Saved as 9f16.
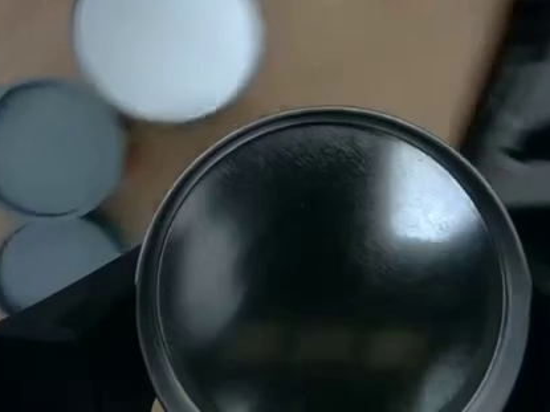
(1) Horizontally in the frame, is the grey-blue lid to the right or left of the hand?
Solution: left
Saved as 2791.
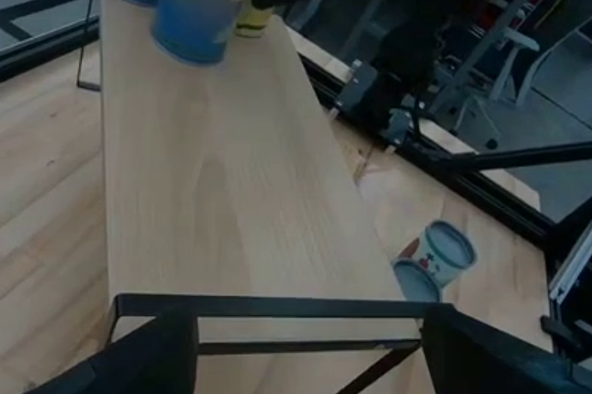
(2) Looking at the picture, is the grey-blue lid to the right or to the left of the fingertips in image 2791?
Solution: right
